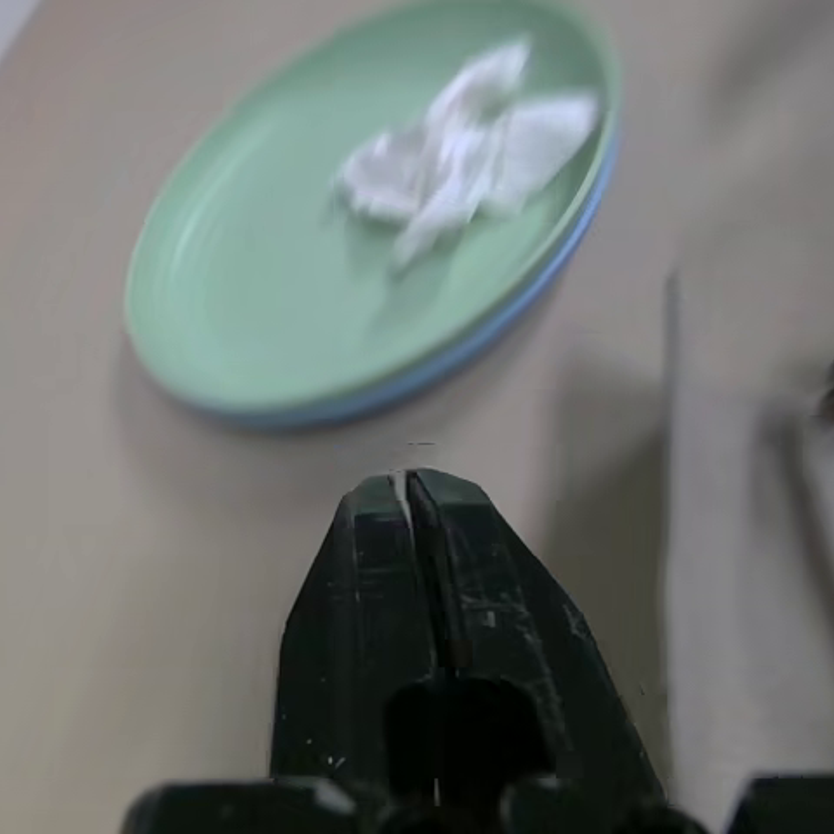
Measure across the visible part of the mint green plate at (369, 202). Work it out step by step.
Physical size ≈ 19.0 cm
Opposite edges: (151, 373), (590, 32)
Size in the image = √((590 - 151)² + (373 - 32)²) = 556 px
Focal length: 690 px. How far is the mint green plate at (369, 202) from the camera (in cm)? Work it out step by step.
Distance from the camera = focal length × physical size / size in the image = 690 × 19.0 / 556 = 23.6 cm
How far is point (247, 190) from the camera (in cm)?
30.2
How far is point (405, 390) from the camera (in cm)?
20.7
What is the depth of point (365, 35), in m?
0.304
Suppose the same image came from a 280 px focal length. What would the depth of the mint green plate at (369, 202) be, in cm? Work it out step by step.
Distance from the camera = focal length × physical size / size in the image = 280 × 19.0 / 556 = 9.6 cm
